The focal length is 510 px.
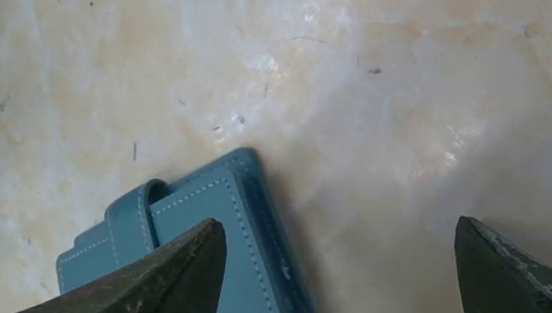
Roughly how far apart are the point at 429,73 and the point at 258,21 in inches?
2.58

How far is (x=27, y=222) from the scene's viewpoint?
263 millimetres

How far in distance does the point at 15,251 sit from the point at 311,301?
0.548ft

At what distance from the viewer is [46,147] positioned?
251 millimetres

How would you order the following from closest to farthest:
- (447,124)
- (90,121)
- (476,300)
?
(476,300)
(447,124)
(90,121)

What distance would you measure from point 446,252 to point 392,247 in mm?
17

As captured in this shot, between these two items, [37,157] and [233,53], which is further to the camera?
[37,157]

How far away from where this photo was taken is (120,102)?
0.223 m

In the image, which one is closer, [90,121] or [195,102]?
[195,102]

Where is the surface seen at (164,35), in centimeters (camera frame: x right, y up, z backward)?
(-4.2, 4.7, -20.7)

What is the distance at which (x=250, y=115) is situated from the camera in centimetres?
18.6

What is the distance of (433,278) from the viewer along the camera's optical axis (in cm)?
15.1

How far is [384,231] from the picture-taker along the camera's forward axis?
0.522 ft

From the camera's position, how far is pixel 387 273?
159 mm

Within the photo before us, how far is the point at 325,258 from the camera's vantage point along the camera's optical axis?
0.563 ft

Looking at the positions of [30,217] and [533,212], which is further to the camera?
[30,217]

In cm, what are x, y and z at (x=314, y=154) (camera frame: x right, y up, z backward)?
(1.4, 0.1, -17.2)

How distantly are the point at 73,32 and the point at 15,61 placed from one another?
0.043 metres

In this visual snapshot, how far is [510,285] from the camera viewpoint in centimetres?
9.4

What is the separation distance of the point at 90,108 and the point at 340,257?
5.17 inches

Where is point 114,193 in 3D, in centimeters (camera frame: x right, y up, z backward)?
(-6.7, -1.6, -22.8)

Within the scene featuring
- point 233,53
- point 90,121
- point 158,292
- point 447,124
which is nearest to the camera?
point 158,292

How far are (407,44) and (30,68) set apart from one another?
0.185 meters
